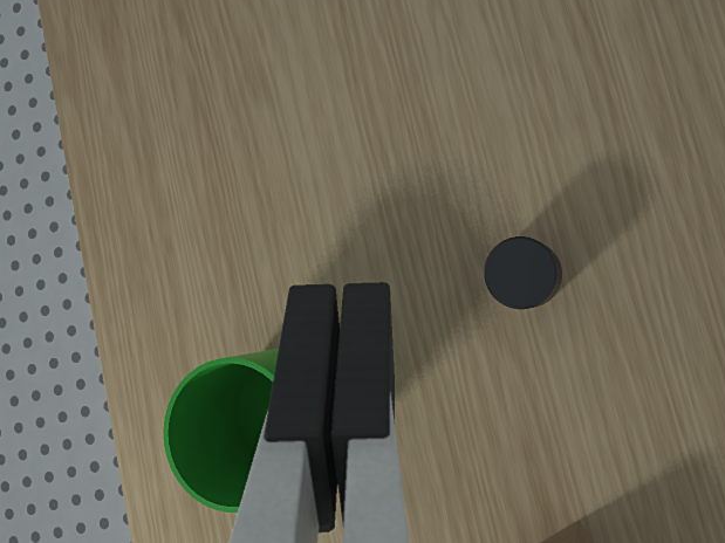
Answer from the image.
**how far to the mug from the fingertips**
37.4 cm

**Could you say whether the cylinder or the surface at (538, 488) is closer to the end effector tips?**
The cylinder

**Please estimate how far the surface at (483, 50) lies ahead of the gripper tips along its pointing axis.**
35.4 cm

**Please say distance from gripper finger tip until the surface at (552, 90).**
36.0 cm

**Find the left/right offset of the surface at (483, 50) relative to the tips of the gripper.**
Right: 6.2 cm

